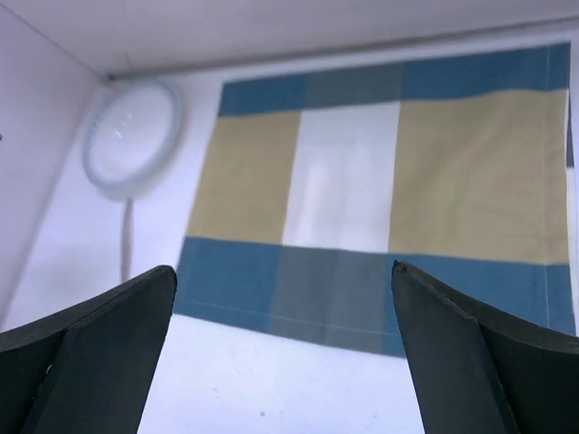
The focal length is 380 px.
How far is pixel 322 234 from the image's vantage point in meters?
0.46

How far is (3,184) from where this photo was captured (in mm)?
659

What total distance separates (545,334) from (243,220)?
458 millimetres

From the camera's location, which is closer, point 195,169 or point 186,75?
point 195,169

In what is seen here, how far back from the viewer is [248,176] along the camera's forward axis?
0.54 metres

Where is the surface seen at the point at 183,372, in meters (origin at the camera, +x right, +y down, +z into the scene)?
(-0.137, 0.201, 0.483)

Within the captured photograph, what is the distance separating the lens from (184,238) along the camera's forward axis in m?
0.55

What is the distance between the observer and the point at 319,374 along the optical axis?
41.4cm

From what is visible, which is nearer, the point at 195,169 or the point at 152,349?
the point at 152,349

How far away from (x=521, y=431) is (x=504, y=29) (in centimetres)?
52.7

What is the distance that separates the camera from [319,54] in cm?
56.7

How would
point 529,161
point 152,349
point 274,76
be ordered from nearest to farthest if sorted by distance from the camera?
point 152,349 < point 529,161 < point 274,76

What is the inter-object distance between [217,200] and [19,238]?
1.366 ft

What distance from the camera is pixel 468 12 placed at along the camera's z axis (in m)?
0.46

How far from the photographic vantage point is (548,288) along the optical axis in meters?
0.35

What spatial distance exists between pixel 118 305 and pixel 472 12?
1.741 feet

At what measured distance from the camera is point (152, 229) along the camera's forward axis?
1.912ft

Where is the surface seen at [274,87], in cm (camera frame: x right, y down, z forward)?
(-2.2, -19.6, 57.1)

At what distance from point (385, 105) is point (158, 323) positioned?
0.43m

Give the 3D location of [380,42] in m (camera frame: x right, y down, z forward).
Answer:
(0.129, -0.247, 0.530)

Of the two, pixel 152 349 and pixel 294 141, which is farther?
pixel 294 141

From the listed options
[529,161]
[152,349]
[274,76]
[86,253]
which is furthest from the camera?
[86,253]

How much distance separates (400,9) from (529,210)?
0.971 ft
